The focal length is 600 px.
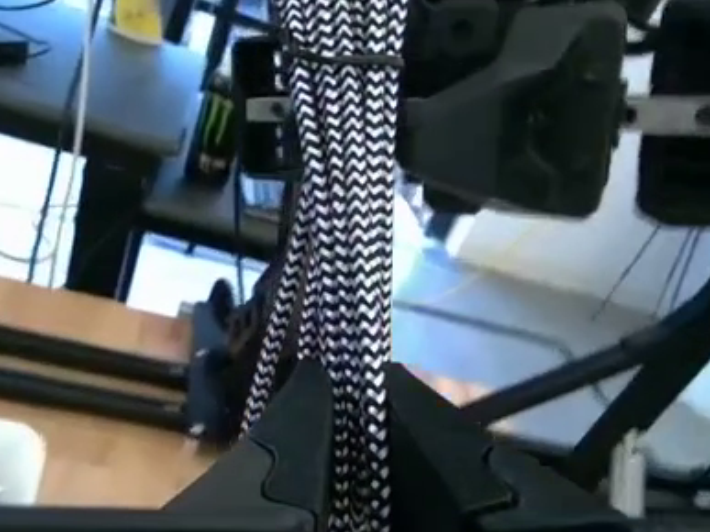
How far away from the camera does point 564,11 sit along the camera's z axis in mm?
186

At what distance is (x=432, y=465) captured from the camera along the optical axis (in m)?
0.072

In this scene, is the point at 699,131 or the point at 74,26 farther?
the point at 74,26

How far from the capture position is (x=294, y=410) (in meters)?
0.083

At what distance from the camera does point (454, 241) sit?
3.580 meters

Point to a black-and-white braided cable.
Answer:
[342, 228]

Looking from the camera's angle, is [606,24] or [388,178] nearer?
[388,178]

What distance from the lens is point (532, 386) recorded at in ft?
1.901

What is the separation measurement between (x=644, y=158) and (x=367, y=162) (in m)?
0.137

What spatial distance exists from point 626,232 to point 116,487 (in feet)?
11.695

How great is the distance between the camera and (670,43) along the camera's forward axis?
19.4 centimetres

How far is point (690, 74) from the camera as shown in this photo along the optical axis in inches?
7.57

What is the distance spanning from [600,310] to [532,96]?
151.88 inches

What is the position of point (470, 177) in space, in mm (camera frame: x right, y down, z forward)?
(29, -23, 158)

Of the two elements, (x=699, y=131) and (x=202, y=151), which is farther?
(x=202, y=151)

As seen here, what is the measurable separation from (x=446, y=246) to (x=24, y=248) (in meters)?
2.402

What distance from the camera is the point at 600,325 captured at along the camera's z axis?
354.4 cm

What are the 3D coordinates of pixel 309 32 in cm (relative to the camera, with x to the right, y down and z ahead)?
(-0.8, -4.1, 10.6)
